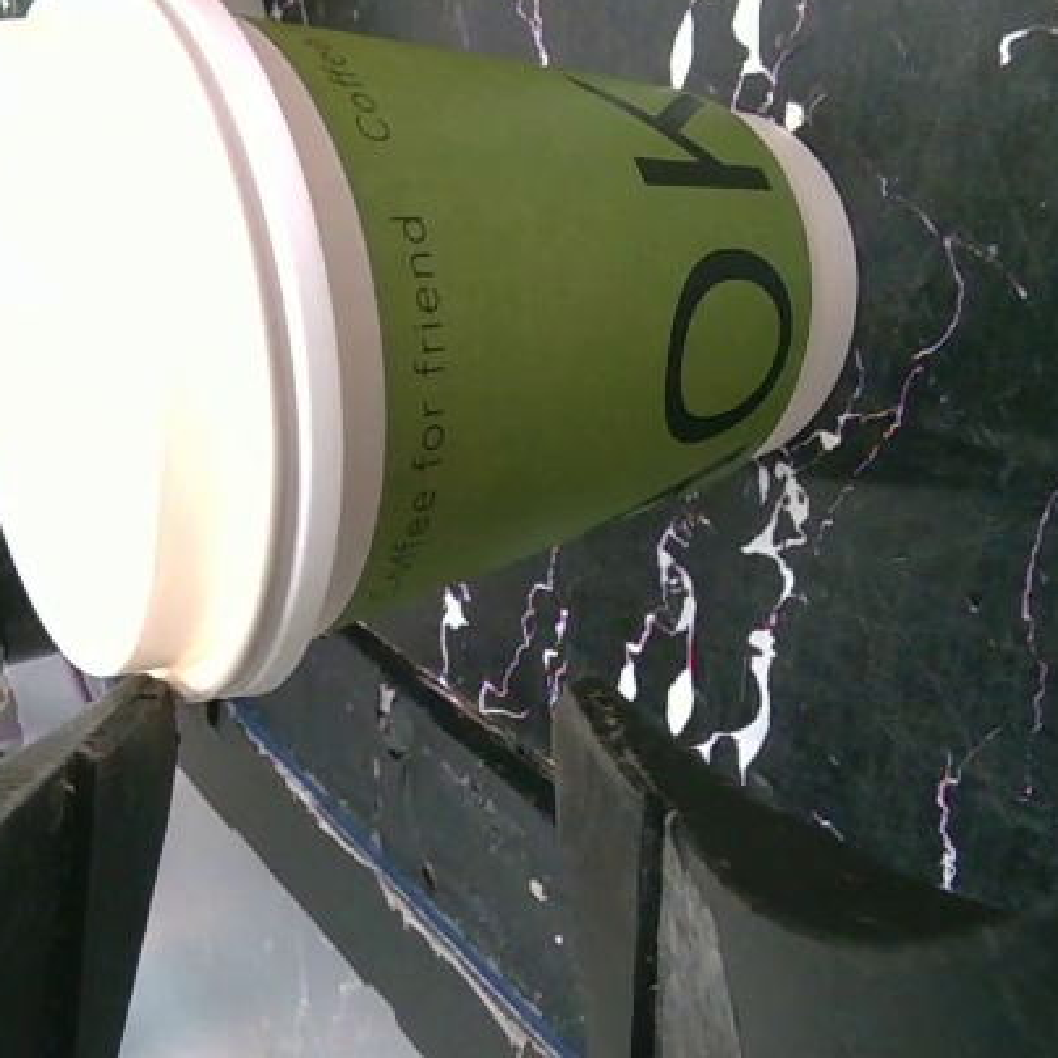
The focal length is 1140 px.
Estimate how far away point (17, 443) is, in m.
0.147
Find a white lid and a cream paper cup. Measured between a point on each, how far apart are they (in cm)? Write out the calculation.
White lid: pixel (87, 216), depth ≈ 11.7 cm
Cream paper cup: pixel (388, 299), depth ≈ 11.5 cm
Difference across the image ≈ 3.3 cm
Depth difference = 11.7 − 11.5 = 0.2 cm
Total distance = √(difference across the image² + depth difference²) = √(3.3² + 0.2²) = 3.3 cm
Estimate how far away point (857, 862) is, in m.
0.085
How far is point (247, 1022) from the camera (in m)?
0.504
